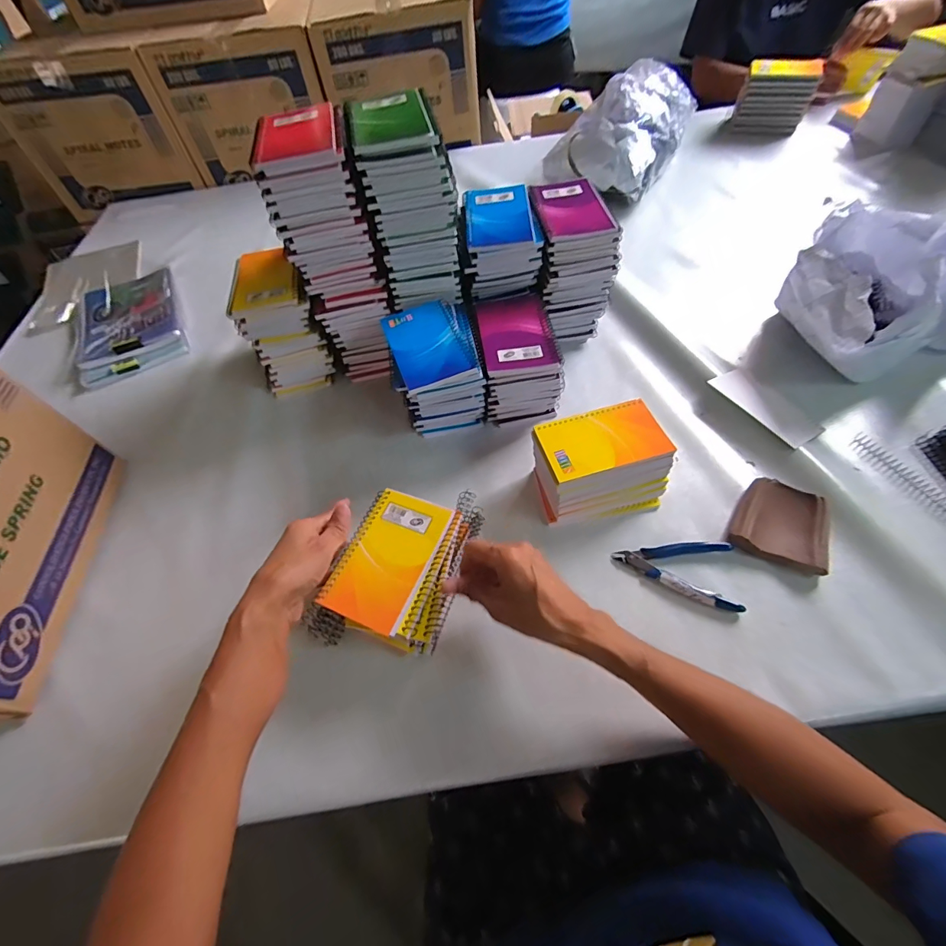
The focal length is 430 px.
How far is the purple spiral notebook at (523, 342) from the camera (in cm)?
52.4
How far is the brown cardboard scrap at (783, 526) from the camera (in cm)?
45.2
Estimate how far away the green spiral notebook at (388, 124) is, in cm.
45.2
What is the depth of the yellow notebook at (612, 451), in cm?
46.0
